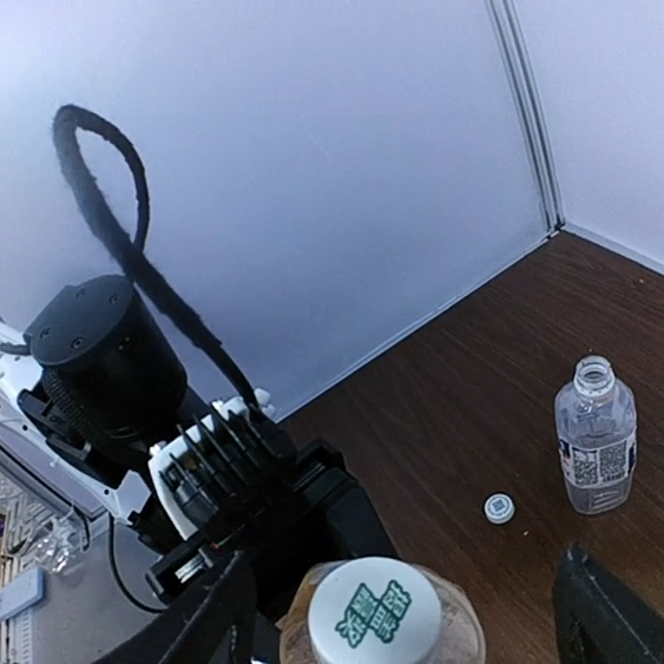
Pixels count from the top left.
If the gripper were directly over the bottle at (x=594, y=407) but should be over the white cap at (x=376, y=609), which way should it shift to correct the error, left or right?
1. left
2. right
1

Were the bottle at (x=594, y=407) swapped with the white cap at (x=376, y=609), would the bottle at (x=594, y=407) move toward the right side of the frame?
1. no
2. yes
1

